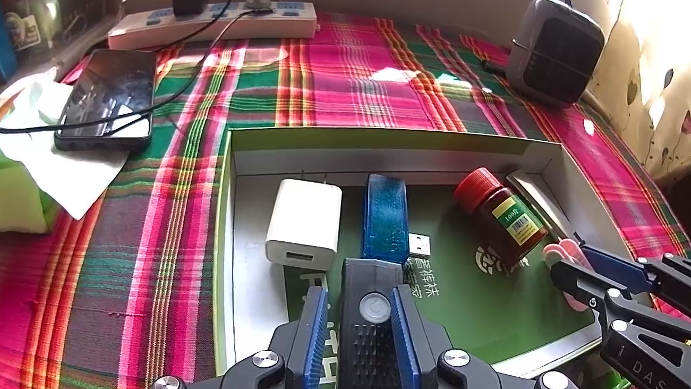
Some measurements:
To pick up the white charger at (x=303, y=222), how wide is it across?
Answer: About 3.2 centimeters.
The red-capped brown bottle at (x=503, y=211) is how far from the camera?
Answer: Close to 16.9 centimeters.
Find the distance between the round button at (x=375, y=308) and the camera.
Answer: Depth: 12.8 centimeters.
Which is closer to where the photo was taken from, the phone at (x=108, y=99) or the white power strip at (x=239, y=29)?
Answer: The phone is nearer the lens.
